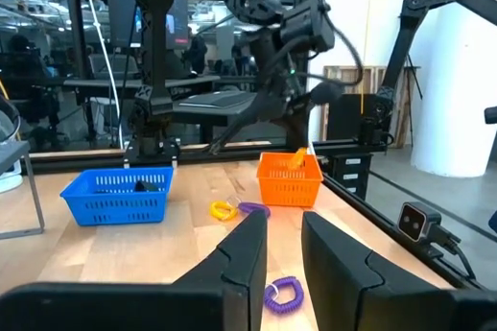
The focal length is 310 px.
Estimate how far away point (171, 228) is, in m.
0.457
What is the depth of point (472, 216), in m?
1.838
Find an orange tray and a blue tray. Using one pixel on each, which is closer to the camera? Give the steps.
Orange tray: at (289, 185), depth ~ 52.6 cm
Blue tray: at (122, 205), depth ~ 45.5 cm
Comparison: 45.5 < 52.6
Closer to the camera: blue tray
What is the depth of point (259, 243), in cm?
7.9
